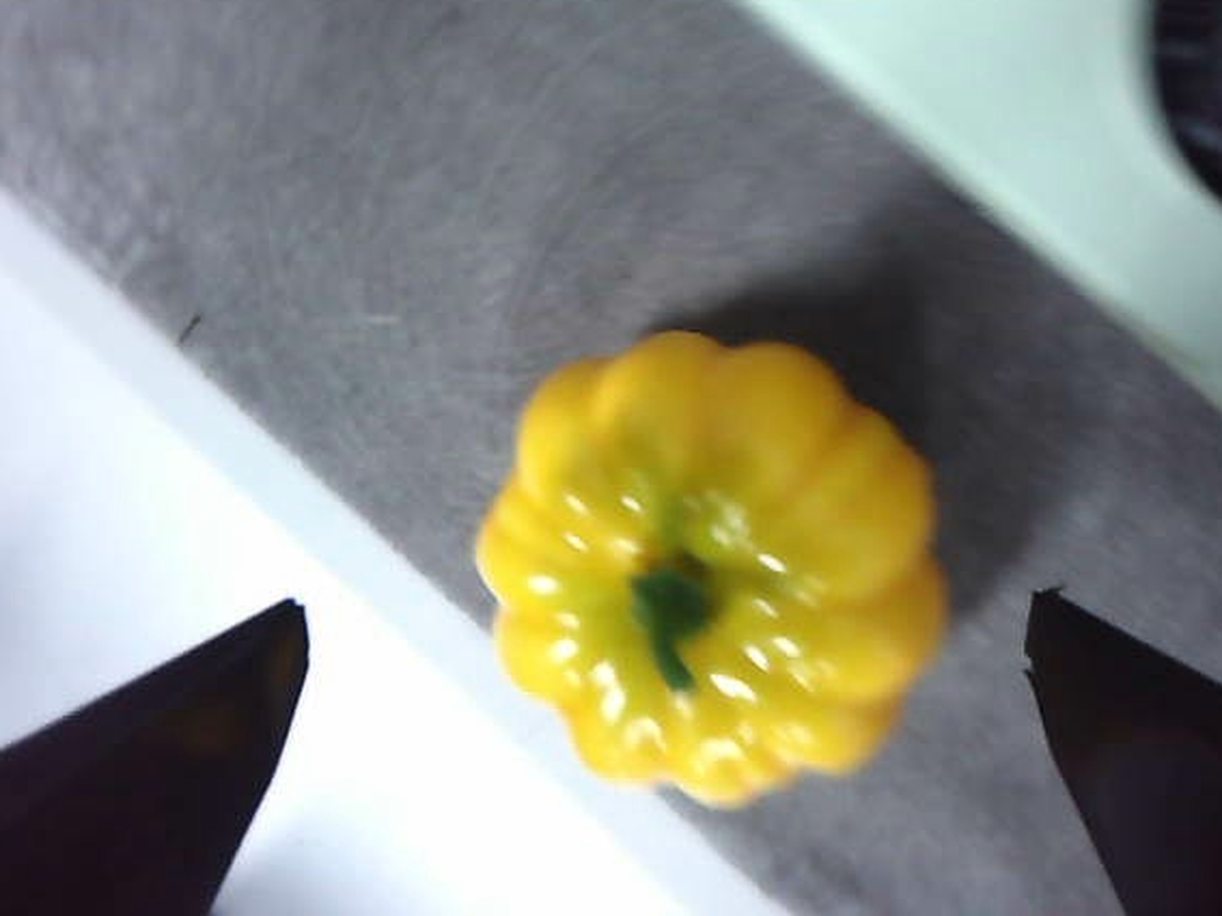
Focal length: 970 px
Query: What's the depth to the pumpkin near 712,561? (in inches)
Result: Maybe 6.0 inches.
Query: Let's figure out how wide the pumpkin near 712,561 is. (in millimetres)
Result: It's about 77 millimetres across.
